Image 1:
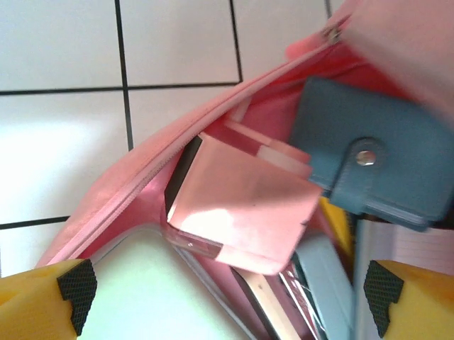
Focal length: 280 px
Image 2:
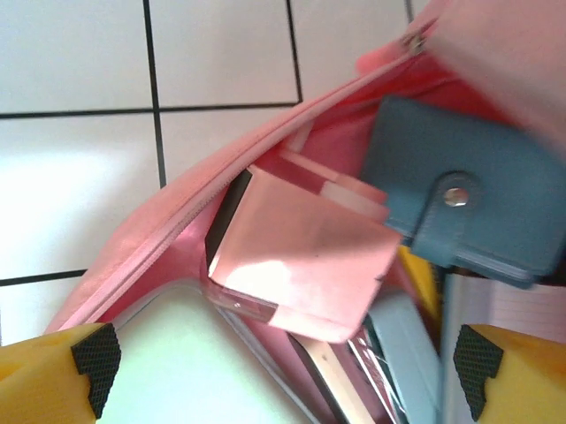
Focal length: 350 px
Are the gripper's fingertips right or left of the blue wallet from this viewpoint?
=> Left.
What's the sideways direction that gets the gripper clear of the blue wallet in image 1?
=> Left.
